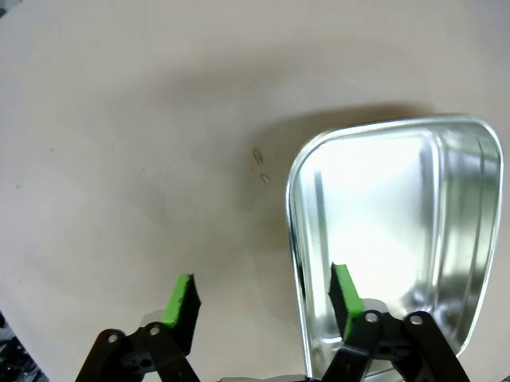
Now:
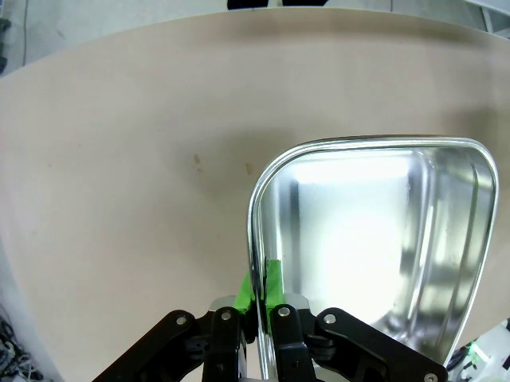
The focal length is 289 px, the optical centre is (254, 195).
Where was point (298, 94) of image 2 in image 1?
[420, 39]
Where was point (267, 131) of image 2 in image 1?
[379, 101]
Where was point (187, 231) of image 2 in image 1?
[248, 278]
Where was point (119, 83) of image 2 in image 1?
[104, 34]
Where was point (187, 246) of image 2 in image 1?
[249, 299]
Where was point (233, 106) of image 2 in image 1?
[317, 56]
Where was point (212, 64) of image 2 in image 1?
out of view
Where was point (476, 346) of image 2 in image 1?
out of view
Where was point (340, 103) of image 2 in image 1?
[475, 58]
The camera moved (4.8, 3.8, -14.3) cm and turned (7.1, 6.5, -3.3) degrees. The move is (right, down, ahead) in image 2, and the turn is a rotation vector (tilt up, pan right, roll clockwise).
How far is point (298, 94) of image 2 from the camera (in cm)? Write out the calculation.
In image 1: (420, 39)
Lens distortion: too large to triangulate
Depth ≈ 31.7 cm
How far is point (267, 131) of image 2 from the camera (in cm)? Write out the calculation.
In image 1: (379, 101)
Lens distortion: too large to triangulate
Depth ≈ 32.0 cm
